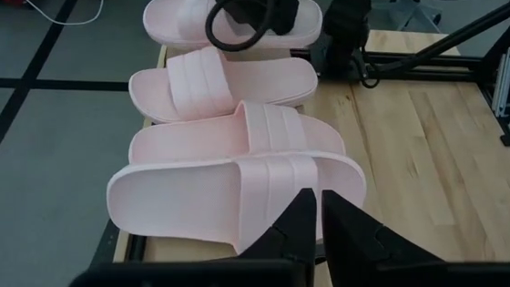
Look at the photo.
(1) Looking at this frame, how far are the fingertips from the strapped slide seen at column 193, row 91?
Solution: 322 millimetres.
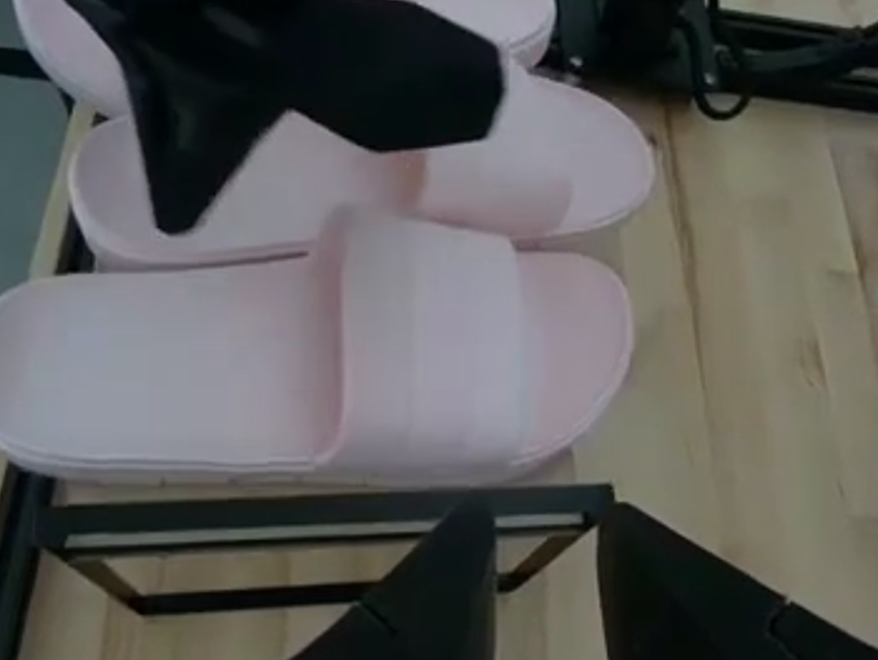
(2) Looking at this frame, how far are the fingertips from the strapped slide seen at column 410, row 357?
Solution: 181 millimetres.
